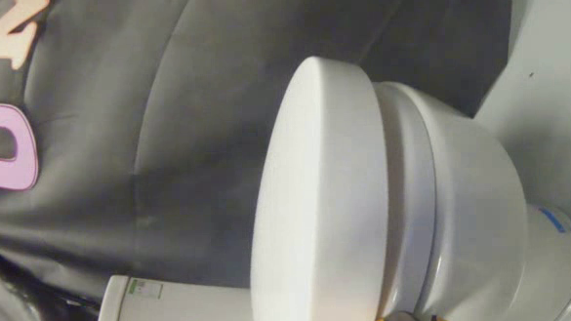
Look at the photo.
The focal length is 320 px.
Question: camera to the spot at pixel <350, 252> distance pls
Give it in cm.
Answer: 13.0 centimetres

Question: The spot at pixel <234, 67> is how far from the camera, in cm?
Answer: 60.1 centimetres

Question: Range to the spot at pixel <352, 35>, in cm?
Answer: 57.4 centimetres

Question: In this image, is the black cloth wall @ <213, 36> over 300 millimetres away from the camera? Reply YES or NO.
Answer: YES

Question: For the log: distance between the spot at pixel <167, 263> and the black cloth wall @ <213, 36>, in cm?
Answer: 68.9 centimetres

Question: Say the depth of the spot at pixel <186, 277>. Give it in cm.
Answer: 89.6 centimetres

